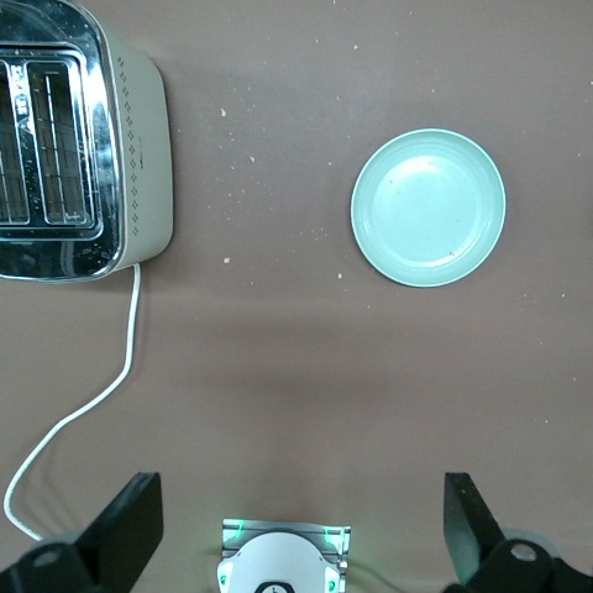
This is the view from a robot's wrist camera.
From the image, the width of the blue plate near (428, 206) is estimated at 0.196m.
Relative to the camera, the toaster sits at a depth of 0.442m.
